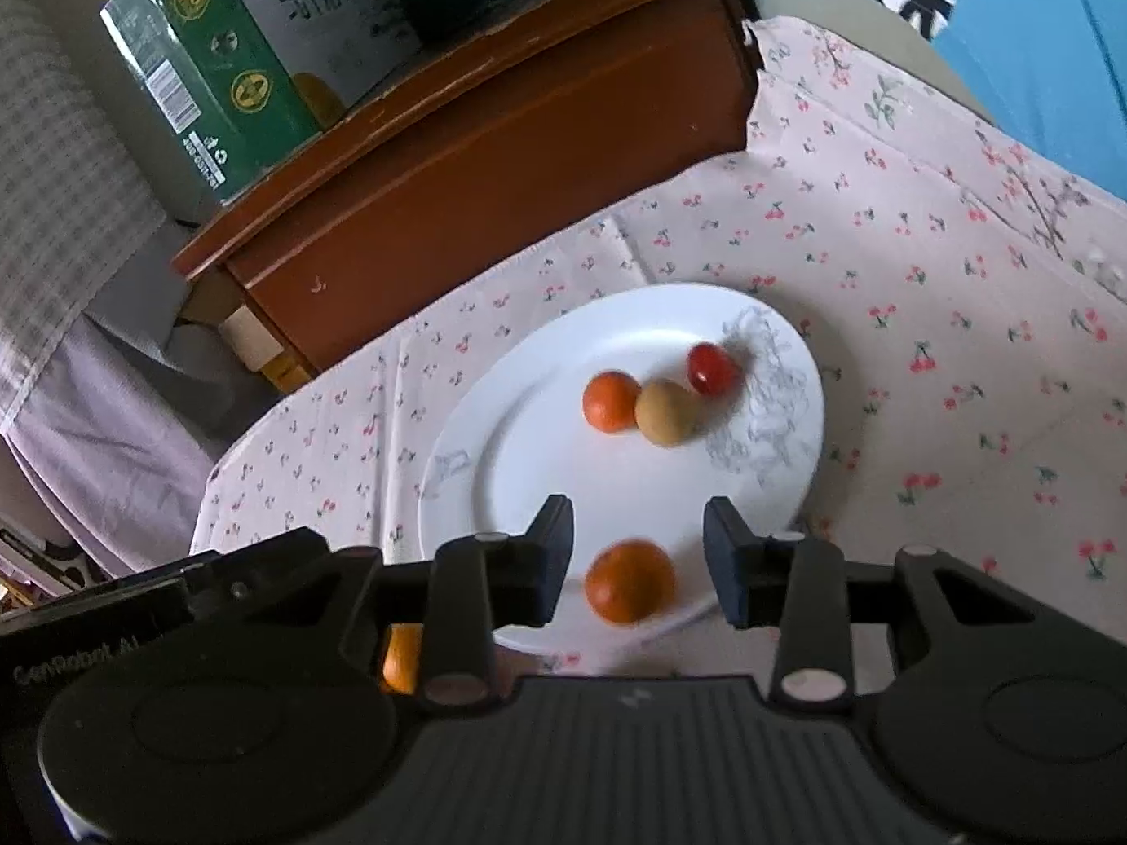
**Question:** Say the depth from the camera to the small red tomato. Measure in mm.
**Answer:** Close to 269 mm.

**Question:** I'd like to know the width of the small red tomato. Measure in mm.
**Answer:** I'd put it at 25 mm.

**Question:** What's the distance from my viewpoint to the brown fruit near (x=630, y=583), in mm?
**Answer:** Depth: 197 mm.

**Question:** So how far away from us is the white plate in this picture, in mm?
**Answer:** Somewhere near 313 mm.

